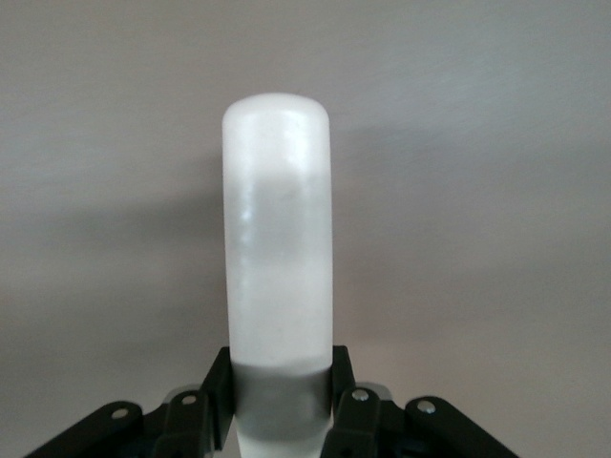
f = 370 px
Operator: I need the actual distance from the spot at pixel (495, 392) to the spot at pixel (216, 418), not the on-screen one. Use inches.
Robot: Approximately 8.7 in
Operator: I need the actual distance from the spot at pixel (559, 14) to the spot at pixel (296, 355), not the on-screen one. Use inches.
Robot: Approximately 9.8 in
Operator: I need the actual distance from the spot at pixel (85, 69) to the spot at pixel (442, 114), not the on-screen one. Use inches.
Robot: Approximately 8.9 in
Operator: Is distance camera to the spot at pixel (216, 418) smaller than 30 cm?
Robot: Yes
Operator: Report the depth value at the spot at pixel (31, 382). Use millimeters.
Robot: Approximately 269 mm
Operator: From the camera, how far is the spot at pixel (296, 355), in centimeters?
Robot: Approximately 12.7 cm
